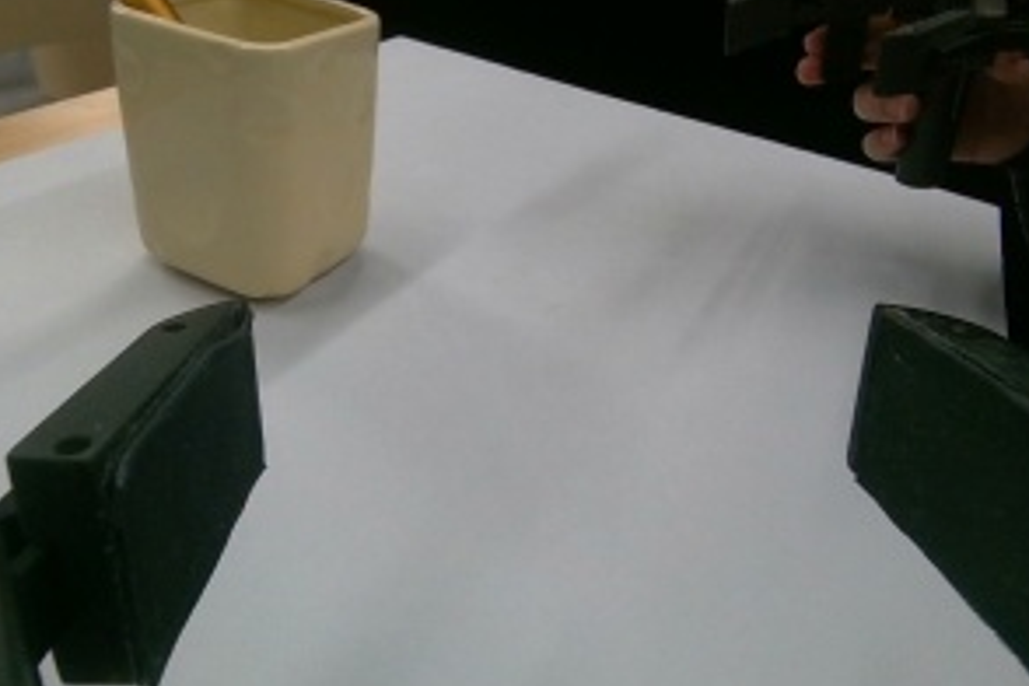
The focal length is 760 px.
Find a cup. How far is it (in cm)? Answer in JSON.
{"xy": [250, 78], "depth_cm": 26.6}
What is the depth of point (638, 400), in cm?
30.9
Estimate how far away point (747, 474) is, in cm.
28.4
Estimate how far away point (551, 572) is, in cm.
23.7
